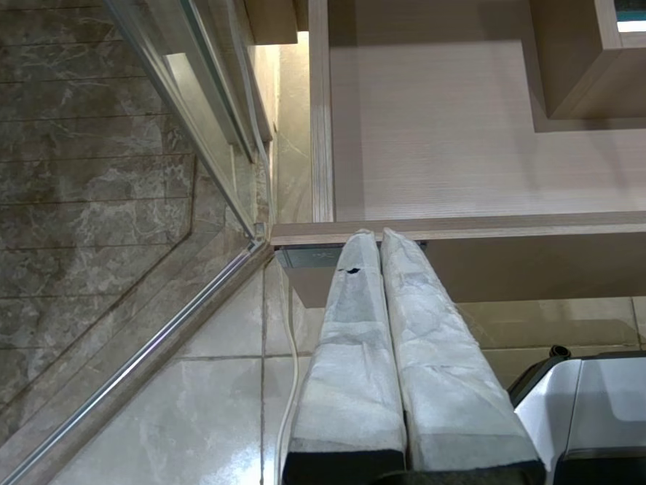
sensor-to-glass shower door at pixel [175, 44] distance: 0.424 meters
